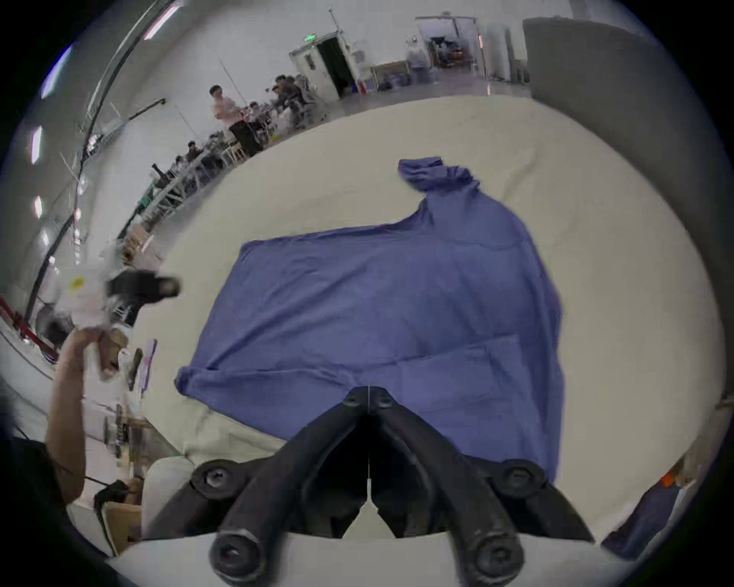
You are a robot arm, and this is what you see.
The actual distance between pixel (x=497, y=197) and pixel (x=199, y=430) is close to 66cm.
The straight-line distance between pixel (x=212, y=321) and pixel (x=179, y=356) is 15cm.
Seen from the camera, pixel (x=425, y=385) lies at a depth of 20cm.
The camera sees pixel (x=250, y=117) at a depth of 303cm.
The distance of pixel (x=425, y=385) from pixel (x=250, y=117) is about 526cm.
From where the picture was taken, pixel (x=376, y=352) is about 24cm away.
Pixel (x=199, y=430) lies at roughly 25cm from the camera.
